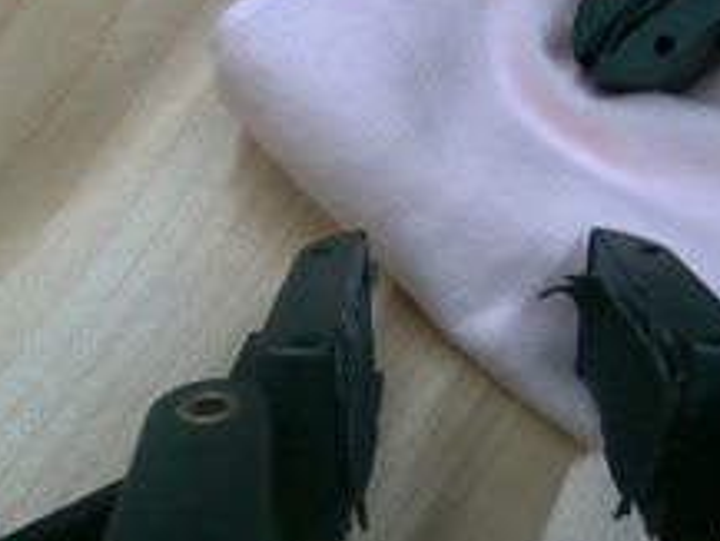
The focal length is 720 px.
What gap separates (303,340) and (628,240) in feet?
0.148

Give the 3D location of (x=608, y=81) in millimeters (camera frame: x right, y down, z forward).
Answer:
(38, -28, 107)

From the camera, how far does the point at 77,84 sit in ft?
0.429

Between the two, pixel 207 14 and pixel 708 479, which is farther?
pixel 207 14

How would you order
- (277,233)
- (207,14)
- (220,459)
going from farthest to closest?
(207,14)
(277,233)
(220,459)

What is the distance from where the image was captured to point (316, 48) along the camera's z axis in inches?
3.92

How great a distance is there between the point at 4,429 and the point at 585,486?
0.272ft

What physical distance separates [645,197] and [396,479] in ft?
0.187

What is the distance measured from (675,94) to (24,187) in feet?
0.344

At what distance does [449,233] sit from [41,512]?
0.216 feet

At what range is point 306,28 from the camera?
0.329ft

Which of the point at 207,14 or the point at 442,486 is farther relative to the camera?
the point at 207,14

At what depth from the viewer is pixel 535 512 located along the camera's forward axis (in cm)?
10.1

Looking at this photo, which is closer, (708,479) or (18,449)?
(708,479)

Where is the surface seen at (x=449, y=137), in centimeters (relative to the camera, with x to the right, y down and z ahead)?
(1.3, -1.9, 10.2)

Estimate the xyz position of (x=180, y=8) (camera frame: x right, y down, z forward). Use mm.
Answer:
(-33, -49, 141)

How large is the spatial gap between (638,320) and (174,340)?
6.8 centimetres

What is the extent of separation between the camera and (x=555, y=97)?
109 mm

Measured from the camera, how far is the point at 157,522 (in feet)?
0.184

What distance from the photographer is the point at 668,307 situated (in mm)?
73

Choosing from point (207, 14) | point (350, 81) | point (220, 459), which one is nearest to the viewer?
point (220, 459)

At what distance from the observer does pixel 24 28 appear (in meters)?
0.136

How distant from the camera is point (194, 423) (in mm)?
67
